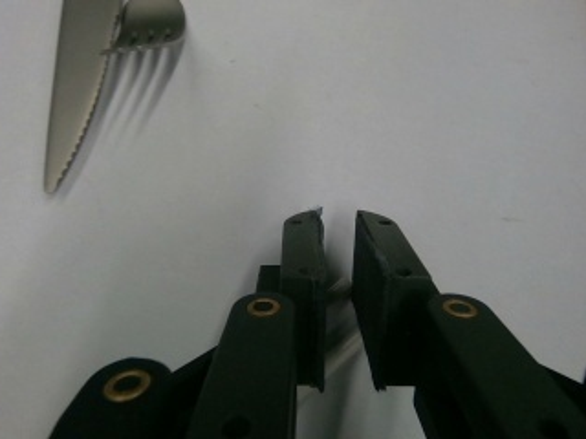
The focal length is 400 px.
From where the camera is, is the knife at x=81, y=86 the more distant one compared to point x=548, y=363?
Yes.
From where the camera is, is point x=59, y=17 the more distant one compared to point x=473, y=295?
Yes.
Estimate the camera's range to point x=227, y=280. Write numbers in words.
Eleven centimetres.
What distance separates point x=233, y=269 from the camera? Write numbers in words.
Eleven centimetres.
